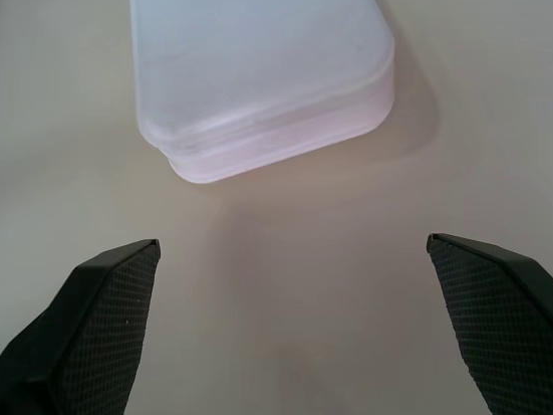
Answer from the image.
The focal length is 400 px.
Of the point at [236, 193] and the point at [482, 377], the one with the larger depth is the point at [236, 193].
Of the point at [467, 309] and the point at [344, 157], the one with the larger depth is the point at [344, 157].
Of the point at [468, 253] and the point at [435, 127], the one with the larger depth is the point at [435, 127].
